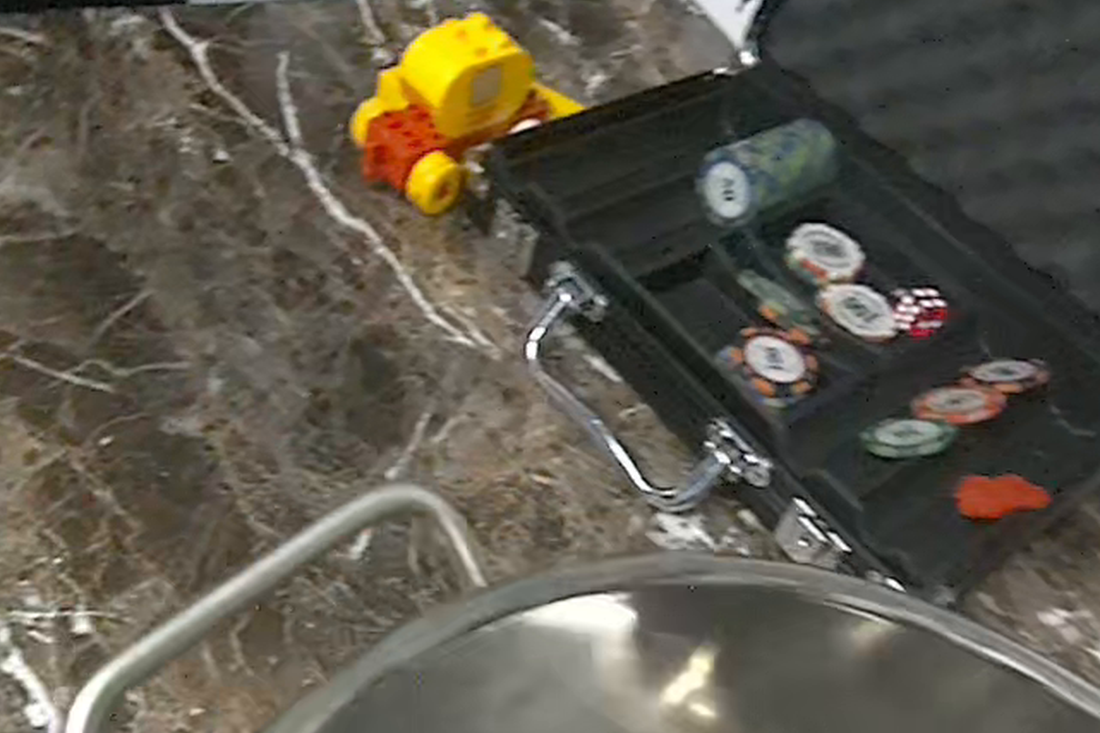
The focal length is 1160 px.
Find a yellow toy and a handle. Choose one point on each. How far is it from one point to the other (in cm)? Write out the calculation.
Yellow toy: at (465, 90), depth: about 55.7 cm
Handle: at (568, 297), depth: about 52.1 cm
Offset across the image: about 11.0 cm
Depth offset = 55.7 - 52.1 = 3.6 cm
Straight-line distance = sqrt(offset across the image^2 + depth offset^2) = sqrt(11.0^2 + 3.6^2) = 11.6 cm
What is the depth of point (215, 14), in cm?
64.9
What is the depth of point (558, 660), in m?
0.263
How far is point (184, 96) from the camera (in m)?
0.600
